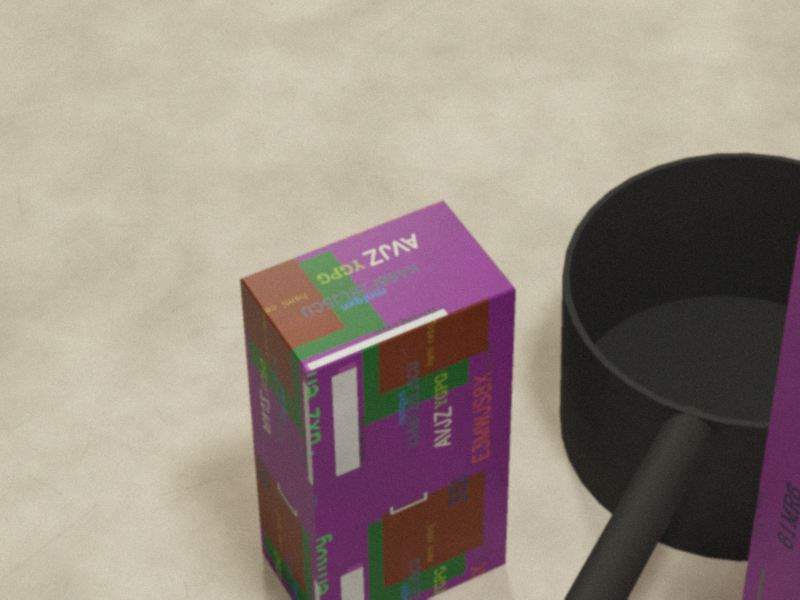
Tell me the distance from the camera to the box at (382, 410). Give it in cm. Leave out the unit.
94.6
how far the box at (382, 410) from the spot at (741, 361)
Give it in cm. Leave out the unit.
26.3
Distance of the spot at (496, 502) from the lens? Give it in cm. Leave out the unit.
103.0
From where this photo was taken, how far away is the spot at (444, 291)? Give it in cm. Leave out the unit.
93.7
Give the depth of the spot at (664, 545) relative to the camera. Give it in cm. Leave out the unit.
107.3
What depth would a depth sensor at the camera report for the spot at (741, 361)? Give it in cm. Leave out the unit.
114.5
